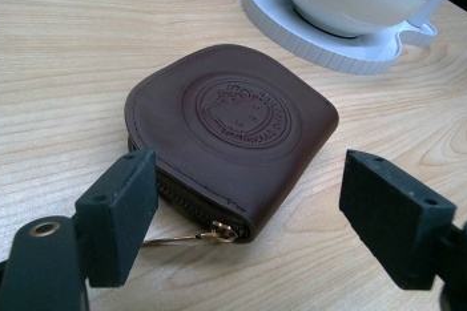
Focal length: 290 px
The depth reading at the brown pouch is 138 mm.
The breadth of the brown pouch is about 86 mm.
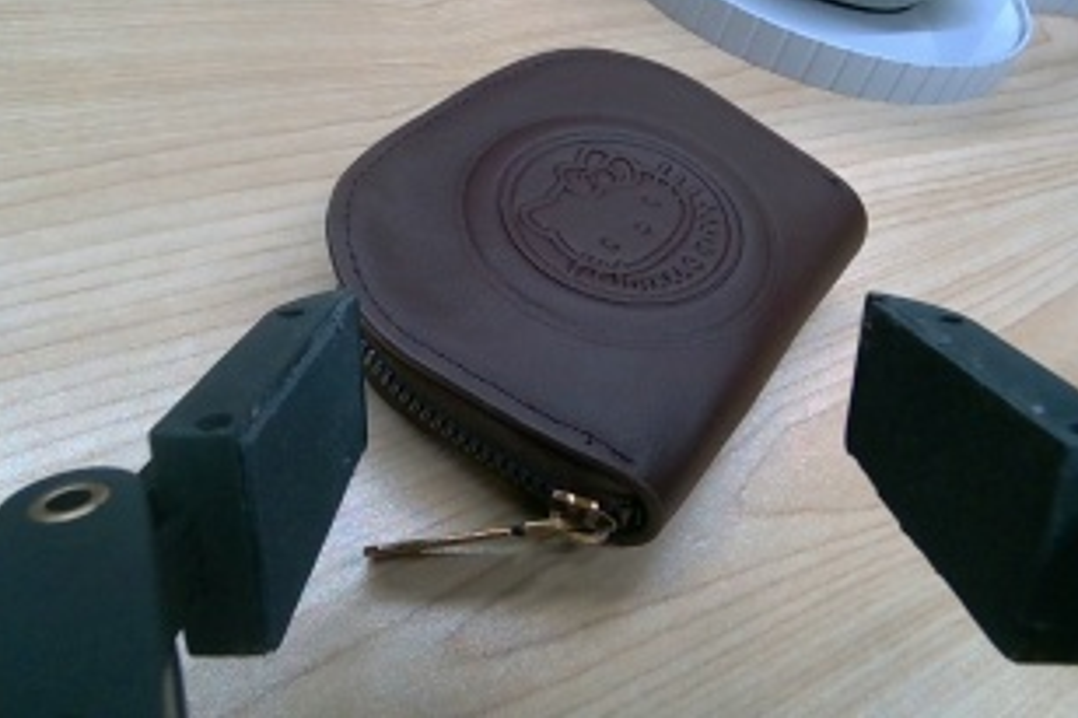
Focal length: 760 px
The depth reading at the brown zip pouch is 145 mm.
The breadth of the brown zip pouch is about 86 mm.
